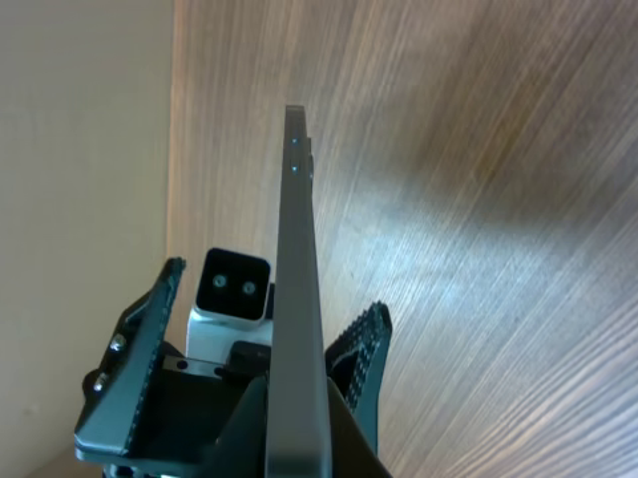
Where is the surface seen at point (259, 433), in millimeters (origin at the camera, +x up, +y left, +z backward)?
(-30, 9, -67)

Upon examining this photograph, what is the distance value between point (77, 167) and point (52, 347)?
0.29 metres

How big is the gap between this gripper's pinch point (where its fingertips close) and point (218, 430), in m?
0.12

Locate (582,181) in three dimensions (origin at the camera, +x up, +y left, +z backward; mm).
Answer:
(40, -180, -304)

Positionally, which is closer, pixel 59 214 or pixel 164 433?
pixel 164 433

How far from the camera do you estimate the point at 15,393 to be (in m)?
0.60

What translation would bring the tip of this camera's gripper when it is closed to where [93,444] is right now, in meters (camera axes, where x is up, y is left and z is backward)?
(-0.045, 0.082, -0.067)

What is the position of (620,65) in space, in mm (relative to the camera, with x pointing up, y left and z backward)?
(105, -182, -270)

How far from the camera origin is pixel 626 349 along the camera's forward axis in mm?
328

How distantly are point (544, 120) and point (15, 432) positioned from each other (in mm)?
810

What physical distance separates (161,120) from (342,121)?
0.915ft

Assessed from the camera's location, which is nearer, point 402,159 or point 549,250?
point 549,250

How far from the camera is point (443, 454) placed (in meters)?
0.48

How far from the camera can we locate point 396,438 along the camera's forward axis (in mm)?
522

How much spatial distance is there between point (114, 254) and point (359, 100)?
43.3cm

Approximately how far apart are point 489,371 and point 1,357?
0.60m

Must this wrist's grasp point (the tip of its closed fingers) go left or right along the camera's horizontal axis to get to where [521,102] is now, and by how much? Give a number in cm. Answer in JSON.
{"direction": "right", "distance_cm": 14.7}

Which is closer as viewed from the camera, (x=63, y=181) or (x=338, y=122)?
(x=338, y=122)

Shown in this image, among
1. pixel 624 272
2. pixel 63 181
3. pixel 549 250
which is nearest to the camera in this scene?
pixel 624 272

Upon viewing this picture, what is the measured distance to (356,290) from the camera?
471mm

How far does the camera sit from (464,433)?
45.4cm

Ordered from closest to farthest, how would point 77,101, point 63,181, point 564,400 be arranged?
1. point 564,400
2. point 77,101
3. point 63,181

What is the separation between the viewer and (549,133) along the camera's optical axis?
30.5cm

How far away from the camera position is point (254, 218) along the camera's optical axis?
533 mm

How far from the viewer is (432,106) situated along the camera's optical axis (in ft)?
1.14

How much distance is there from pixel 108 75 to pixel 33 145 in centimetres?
11.1

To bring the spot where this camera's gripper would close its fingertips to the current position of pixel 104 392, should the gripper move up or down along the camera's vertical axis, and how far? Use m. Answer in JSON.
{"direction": "down", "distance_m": 0.024}
